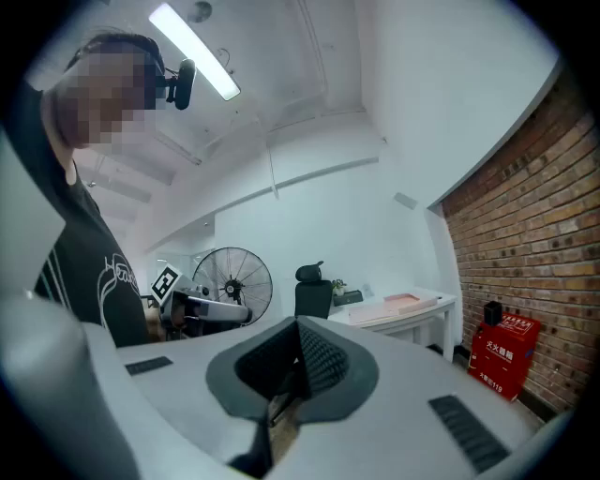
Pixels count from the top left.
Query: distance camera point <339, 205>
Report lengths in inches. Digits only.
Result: 54.7
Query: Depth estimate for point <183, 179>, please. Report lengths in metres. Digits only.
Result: 2.293
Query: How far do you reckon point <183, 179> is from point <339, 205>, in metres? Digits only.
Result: 3.112
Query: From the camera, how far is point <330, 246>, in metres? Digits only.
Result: 1.350
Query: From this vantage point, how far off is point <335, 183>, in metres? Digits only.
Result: 1.443
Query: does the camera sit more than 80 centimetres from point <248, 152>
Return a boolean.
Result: True
